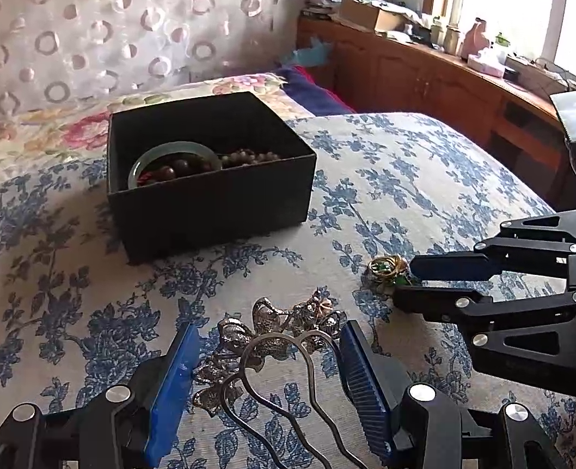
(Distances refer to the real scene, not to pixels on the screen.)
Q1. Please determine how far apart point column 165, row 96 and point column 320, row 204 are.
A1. 115.8 cm

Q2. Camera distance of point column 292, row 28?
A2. 198.8 cm

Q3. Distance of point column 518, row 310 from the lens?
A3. 12.5 cm

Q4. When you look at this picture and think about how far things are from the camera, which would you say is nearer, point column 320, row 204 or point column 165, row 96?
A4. Point column 320, row 204

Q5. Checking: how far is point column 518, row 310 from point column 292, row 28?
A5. 236.0 cm

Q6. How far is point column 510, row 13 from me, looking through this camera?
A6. 119.0 cm

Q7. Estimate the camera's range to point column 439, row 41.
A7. 146.5 cm

